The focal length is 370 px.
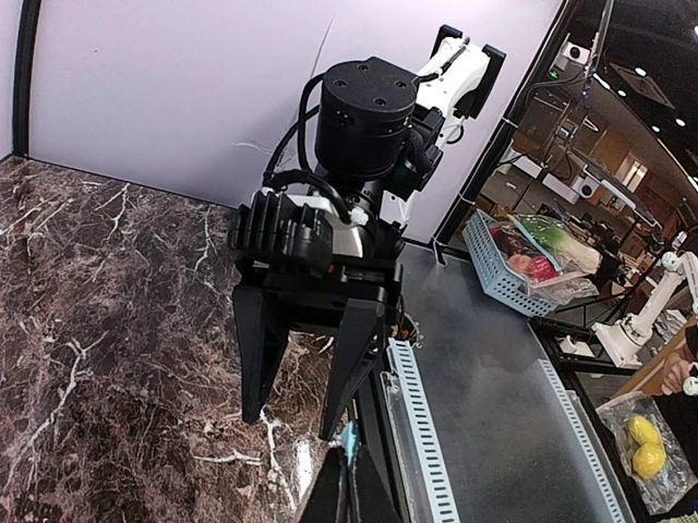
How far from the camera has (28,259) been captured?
0.403 m

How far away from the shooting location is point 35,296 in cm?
36.9

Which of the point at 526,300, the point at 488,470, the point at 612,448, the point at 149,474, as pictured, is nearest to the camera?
the point at 149,474

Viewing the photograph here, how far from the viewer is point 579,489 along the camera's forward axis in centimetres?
44.6

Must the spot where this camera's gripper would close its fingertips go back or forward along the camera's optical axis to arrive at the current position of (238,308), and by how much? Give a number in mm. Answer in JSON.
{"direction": "forward", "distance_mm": 114}

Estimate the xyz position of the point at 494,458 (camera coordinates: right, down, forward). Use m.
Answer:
(0.222, 0.280, 0.456)

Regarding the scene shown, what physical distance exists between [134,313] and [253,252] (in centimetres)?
37.5

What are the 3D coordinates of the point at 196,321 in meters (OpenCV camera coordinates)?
(-0.186, 0.077, 0.461)

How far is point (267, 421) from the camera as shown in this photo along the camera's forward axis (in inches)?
15.47

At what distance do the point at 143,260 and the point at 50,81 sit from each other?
1.587ft

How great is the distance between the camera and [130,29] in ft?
1.725

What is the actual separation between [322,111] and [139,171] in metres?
0.647

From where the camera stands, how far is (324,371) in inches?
19.07

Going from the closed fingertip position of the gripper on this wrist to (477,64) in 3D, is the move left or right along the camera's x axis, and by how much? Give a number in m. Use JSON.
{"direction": "right", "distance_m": 0.158}

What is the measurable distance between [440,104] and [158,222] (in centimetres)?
48.6

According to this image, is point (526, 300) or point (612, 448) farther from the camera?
point (526, 300)

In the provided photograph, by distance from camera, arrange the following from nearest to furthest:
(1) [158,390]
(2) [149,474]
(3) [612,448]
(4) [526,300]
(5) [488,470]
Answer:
1. (2) [149,474]
2. (1) [158,390]
3. (5) [488,470]
4. (3) [612,448]
5. (4) [526,300]

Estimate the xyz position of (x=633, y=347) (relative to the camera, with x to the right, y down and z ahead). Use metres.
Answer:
(0.779, 0.223, 0.765)

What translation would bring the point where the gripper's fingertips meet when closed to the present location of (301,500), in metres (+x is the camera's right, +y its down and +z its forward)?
(-0.042, 0.190, 0.238)

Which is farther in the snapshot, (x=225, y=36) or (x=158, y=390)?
(x=225, y=36)

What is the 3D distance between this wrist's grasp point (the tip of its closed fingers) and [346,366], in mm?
99

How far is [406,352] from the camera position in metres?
0.570

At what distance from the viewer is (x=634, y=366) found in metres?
0.775

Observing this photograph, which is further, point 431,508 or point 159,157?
point 159,157

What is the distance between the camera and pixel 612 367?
30.60 inches

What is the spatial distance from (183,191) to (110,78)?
288 millimetres

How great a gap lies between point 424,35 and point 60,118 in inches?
29.80
